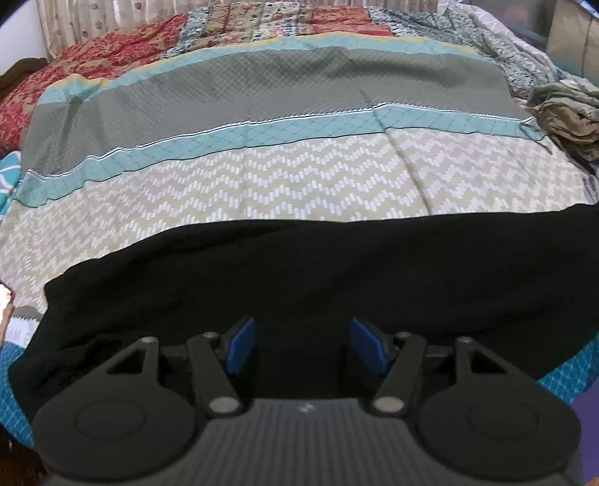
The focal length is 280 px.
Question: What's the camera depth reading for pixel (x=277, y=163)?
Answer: 0.36m

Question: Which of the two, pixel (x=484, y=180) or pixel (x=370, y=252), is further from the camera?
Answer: pixel (x=484, y=180)

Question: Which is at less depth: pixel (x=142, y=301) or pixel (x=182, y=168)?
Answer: pixel (x=142, y=301)

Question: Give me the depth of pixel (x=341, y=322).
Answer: 0.19m

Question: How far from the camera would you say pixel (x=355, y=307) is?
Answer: 0.20m

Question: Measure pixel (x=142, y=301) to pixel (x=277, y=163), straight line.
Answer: 0.24m

